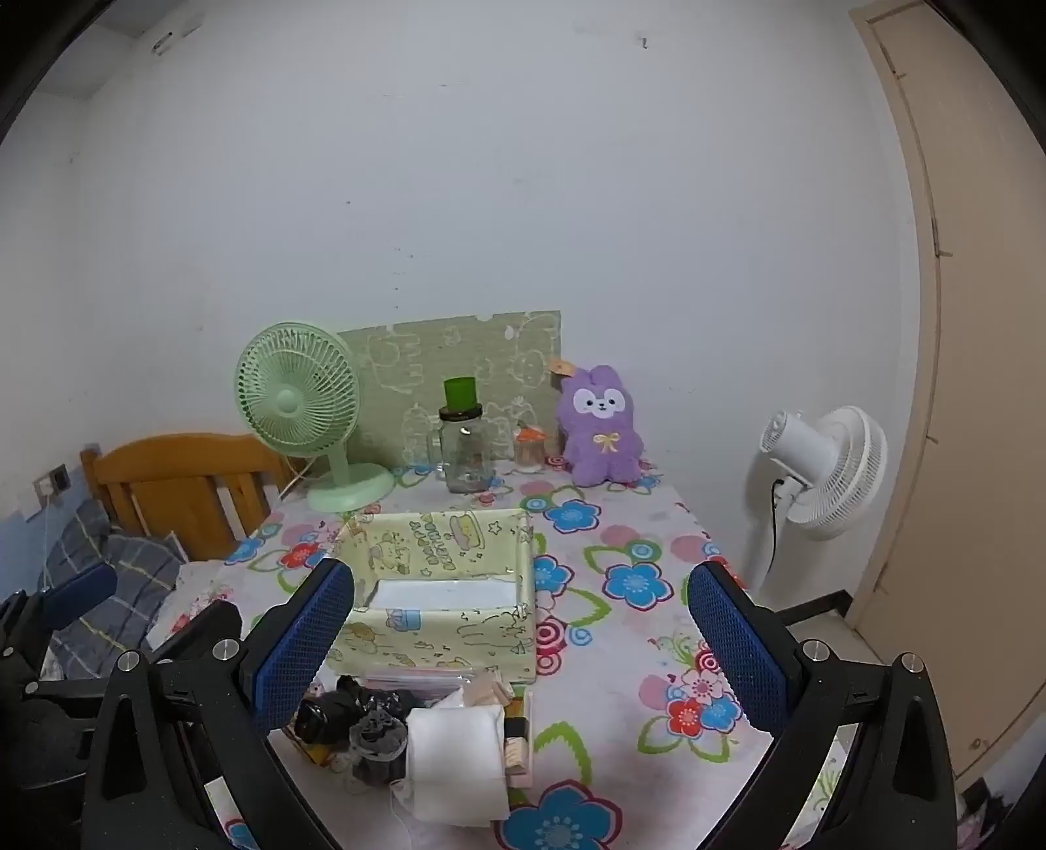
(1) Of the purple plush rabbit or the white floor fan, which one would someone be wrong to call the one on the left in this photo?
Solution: The white floor fan
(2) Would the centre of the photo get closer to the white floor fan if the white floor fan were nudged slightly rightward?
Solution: No
